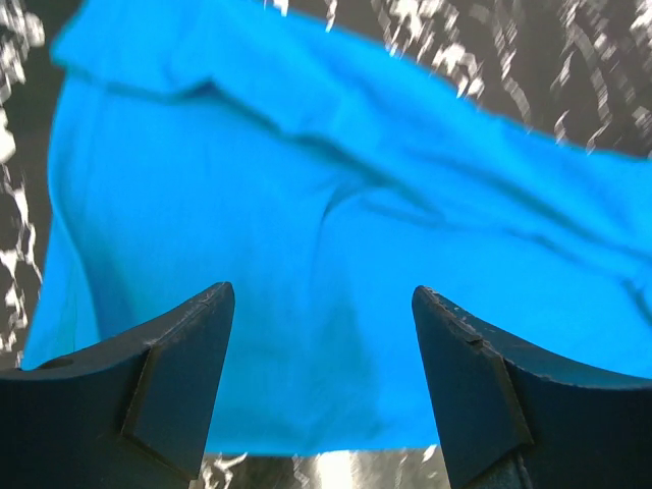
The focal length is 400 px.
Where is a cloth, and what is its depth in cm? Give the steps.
Position in the image: (248, 147)
Endpoints: (329, 449), (369, 42)
Apparent size = sqrt((369 - 329)^2 + (449 - 42)^2) = 409 px
Physical size: about 24.9 cm
Depth = focal length * physical size / apparent size = 400 * 24.9 / 409 = 24.4 cm
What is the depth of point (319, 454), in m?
0.200
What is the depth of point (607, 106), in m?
0.302
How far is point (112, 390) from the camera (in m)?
0.069
